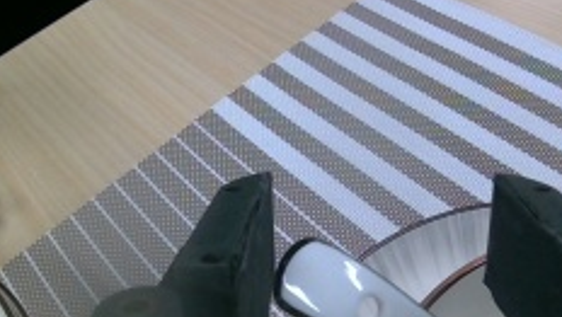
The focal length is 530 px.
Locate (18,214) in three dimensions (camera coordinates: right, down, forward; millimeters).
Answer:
(-130, 28, 276)

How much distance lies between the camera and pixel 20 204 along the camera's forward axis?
0.279 m

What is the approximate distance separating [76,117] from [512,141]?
235 mm

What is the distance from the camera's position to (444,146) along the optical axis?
243 mm

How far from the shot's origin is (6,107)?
330mm

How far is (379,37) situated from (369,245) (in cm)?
13.3

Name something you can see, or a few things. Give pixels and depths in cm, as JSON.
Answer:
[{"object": "shallow white bowl", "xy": [429, 243], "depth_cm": 18.6}, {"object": "striped placemat", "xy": [454, 119], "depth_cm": 25.2}]

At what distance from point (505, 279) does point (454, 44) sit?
21.7cm

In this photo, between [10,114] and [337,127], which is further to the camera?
[10,114]

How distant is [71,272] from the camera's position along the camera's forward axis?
24.6 centimetres

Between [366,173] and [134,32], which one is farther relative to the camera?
[134,32]

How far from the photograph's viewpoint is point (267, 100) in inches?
11.26

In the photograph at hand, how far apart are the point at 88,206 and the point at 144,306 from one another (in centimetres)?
21.5

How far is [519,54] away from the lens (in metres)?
0.269

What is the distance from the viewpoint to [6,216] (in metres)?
0.276

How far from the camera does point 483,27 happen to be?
0.287 metres

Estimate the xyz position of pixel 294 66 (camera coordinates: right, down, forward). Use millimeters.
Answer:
(8, -51, 299)

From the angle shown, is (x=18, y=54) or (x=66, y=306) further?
(x=18, y=54)
